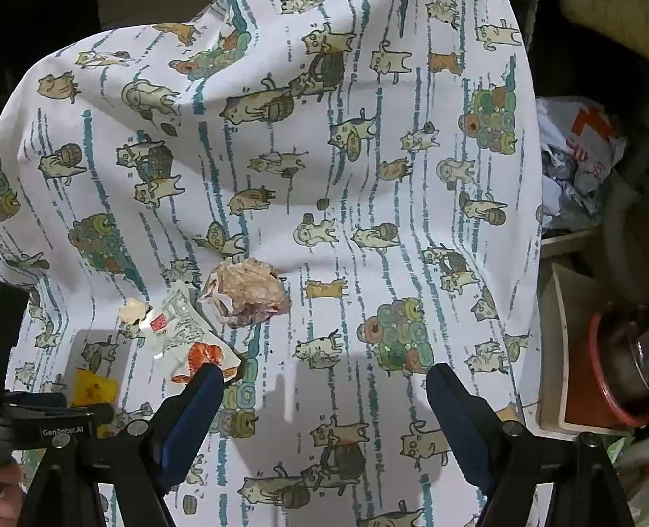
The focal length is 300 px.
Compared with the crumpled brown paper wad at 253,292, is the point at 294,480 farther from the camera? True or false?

False

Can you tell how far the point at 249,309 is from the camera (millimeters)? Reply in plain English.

Along the camera's viewing axis, the point at 249,309 is 242 millimeters out.

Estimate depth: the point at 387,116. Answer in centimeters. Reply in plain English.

The point at 387,116 sits 24.6 centimeters from the camera.

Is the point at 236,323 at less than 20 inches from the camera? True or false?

True

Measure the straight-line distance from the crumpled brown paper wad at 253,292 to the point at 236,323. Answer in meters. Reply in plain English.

The crumpled brown paper wad at 253,292 and the point at 236,323 sit about 0.037 meters from each other.

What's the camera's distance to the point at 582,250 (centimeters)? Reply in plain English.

Measured from the camera, the point at 582,250 is 43.4 centimeters away.

